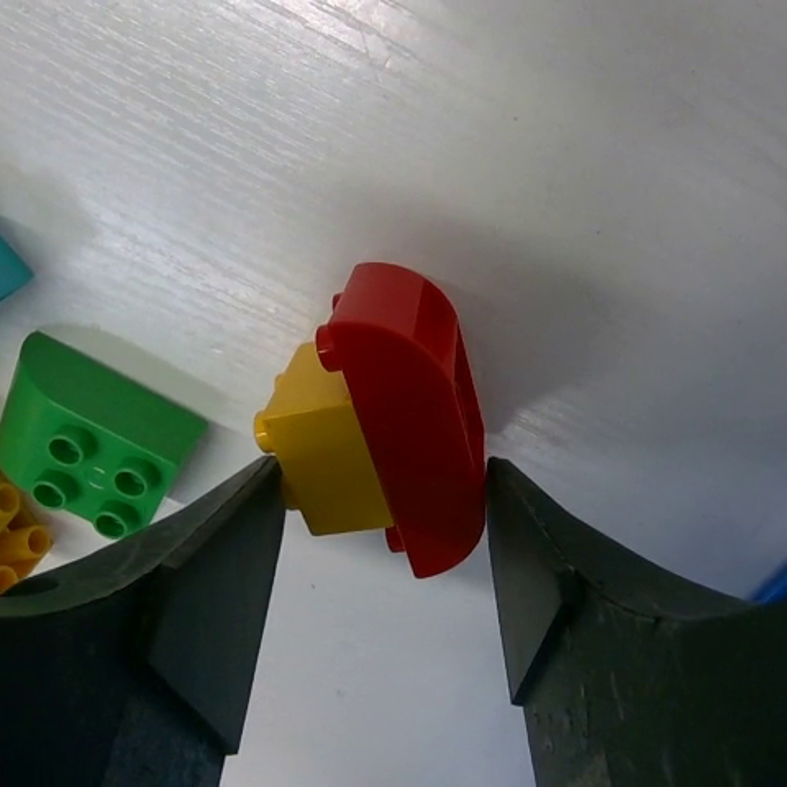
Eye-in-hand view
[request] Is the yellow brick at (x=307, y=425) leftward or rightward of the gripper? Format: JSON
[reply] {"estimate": "left"}
